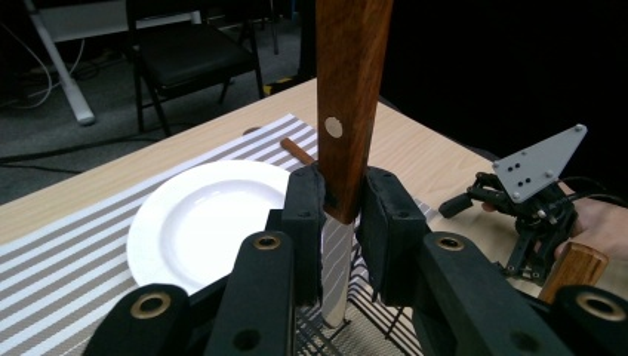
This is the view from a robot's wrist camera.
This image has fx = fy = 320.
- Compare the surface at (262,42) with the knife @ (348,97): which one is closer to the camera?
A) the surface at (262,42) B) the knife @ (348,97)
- B) the knife @ (348,97)
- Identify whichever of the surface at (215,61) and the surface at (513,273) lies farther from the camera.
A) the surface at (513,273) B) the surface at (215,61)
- B) the surface at (215,61)
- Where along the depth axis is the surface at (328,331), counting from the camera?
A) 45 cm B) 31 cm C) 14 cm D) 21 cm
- B) 31 cm
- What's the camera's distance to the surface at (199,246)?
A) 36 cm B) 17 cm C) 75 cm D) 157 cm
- A) 36 cm
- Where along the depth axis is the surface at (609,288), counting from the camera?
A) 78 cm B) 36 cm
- B) 36 cm
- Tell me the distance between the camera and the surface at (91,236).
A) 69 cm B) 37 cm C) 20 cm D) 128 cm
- B) 37 cm
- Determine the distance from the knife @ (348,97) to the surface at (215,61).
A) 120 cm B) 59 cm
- A) 120 cm
